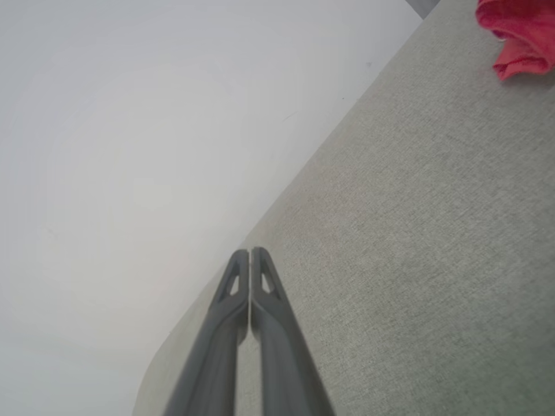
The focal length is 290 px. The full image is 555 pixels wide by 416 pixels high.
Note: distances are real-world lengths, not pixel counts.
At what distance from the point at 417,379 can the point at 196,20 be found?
546 mm

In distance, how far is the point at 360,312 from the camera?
208 mm

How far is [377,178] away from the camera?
261mm

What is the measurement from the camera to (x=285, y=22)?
19.21 inches

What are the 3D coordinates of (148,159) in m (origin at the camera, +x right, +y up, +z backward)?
(-0.264, 0.099, -0.560)

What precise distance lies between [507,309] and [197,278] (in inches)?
27.34

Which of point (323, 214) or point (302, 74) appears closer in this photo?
point (323, 214)

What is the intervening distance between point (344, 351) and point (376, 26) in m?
0.530

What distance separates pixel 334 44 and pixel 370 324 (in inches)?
19.18

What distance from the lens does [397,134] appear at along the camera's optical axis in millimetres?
273

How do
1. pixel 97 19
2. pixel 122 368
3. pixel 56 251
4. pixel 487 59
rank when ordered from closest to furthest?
pixel 487 59, pixel 97 19, pixel 56 251, pixel 122 368

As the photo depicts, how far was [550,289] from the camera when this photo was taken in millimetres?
137

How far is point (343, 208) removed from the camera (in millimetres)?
280

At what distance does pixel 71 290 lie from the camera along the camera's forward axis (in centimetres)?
69.5

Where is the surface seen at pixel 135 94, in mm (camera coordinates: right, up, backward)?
(-260, 209, -497)

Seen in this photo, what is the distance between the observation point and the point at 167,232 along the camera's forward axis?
65.6 cm

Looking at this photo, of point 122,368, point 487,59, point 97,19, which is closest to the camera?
point 487,59

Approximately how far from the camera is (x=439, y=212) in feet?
0.646

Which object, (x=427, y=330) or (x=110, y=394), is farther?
(x=110, y=394)

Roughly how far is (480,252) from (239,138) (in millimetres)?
480

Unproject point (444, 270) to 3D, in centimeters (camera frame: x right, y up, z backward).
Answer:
(9.6, -3.6, -17.7)

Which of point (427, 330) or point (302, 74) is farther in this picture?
point (302, 74)

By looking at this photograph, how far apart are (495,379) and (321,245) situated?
15.6cm
